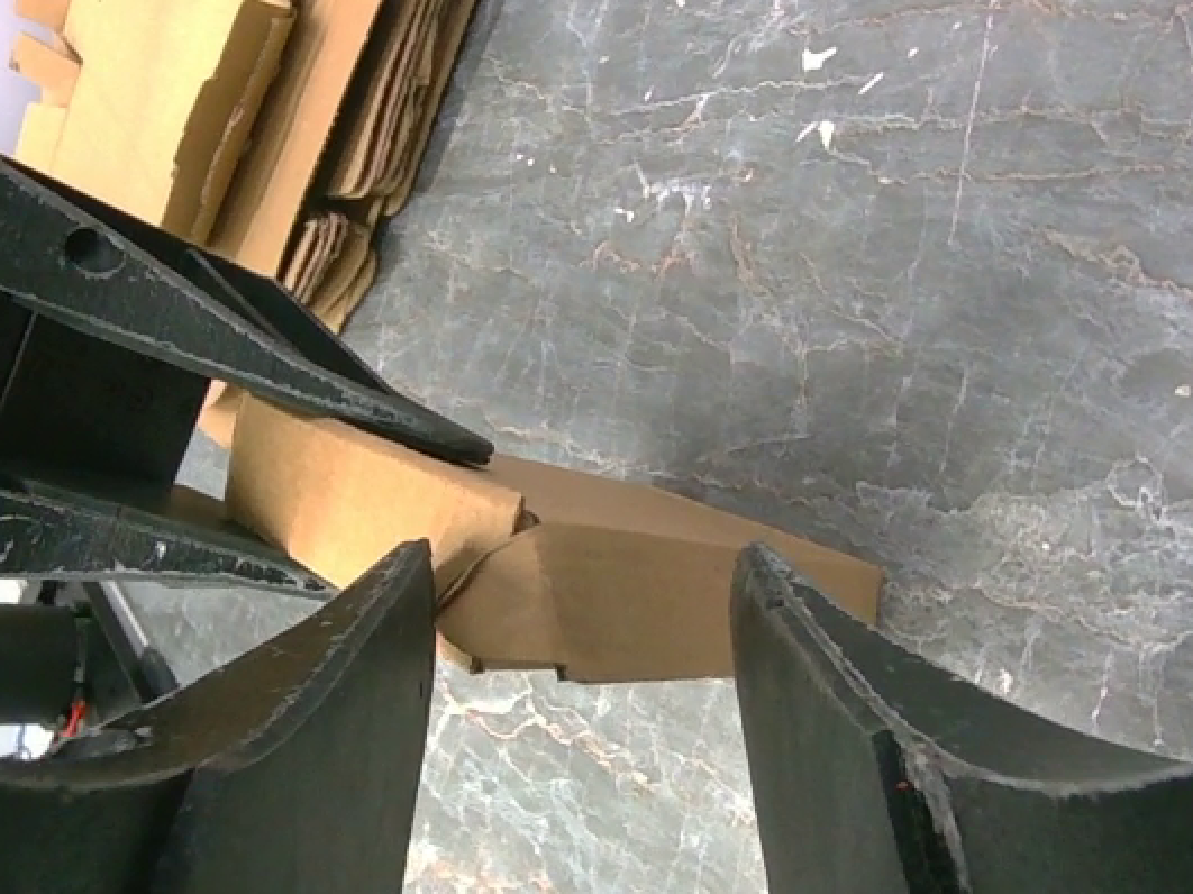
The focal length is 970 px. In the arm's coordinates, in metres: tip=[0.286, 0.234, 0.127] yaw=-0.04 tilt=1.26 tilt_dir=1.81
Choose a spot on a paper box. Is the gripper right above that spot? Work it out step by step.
Paper box: at (580, 560)
Spot straight below the gripper: (582, 561)
Offset right in the picture ≈ -0.003 m
Offset up in the picture ≈ 0.000 m
Picture right, in the arm's axes = (cos(yaw), sin(yaw)) = (cos(-0.04), sin(-0.04)) = (0.999, -0.040)
Picture up, in the arm's axes = (-sin(yaw), cos(yaw)) = (0.040, 0.999)
Move = offset right × picture right + offset up × picture up = -0.003 × (0.999, -0.040) + 0.000 × (0.040, 0.999) = (-0.003, 0.000) m
New position = tip + move = (0.286, 0.234) + (-0.003, 0.000) = (0.283, 0.234) m
Distance to move = √((-0.003)² + 0.000²) = 0.003 m
Lined up (within 0.02 m)? 0.003 < 0.02, so yes
